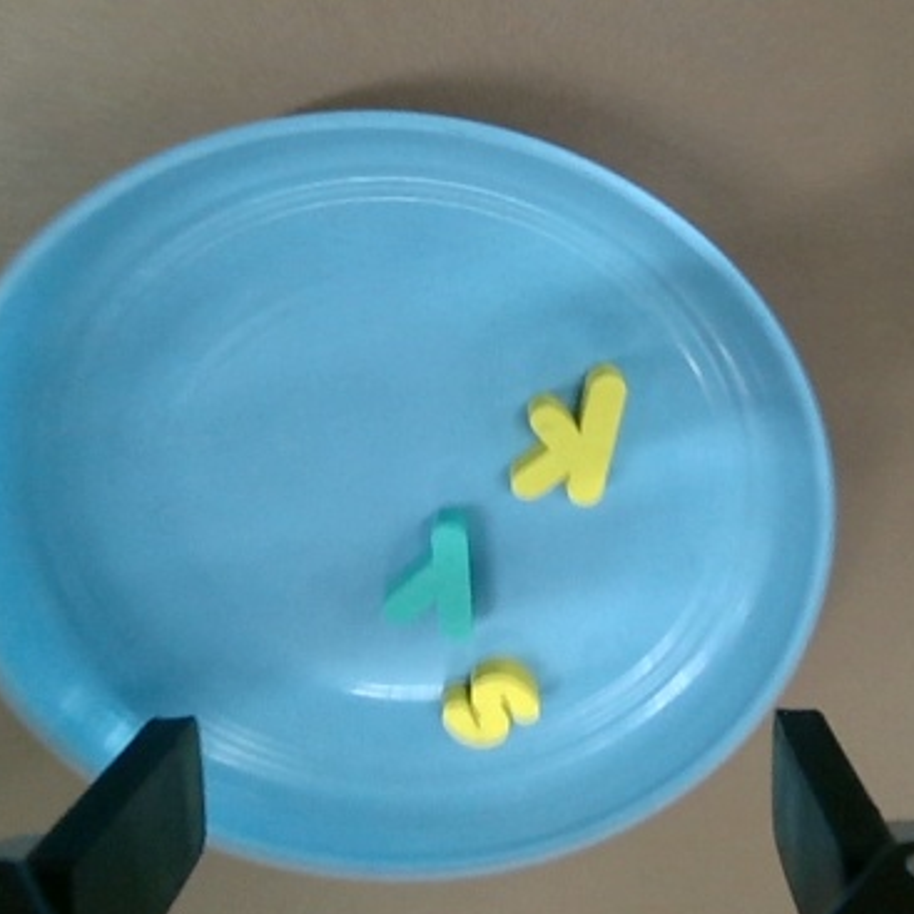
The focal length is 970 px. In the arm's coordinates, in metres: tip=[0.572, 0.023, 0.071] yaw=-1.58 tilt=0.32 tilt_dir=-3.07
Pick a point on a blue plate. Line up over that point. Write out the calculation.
Blue plate: at (272, 354)
Spot straight below the gripper: (500, 497)
Error right in the image ~ -0.049 m
Error up in the image ~ 0.040 m
Image right, in the arm's axes = (cos(yaw), sin(yaw)) = (cos(-1.58), sin(-1.58)) = (-0.009, -1.000)
Image up, in the arm's axes = (-sin(yaw), cos(yaw)) = (1.000, -0.009)
Move = error right * image right + error up * image up = -0.049 * (-0.009, -1.000) + 0.040 * (1.000, -0.009) = (0.040, 0.049) m
Target = tip + move = (0.572, 0.023) + (0.040, 0.049) = (0.612, 0.072) m
Distance to move = sqrt(0.040**2 + 0.049**2) = 0.063 m
Lined up to begin with (within 0.02 m)? 0.063 >= 0.02, so no
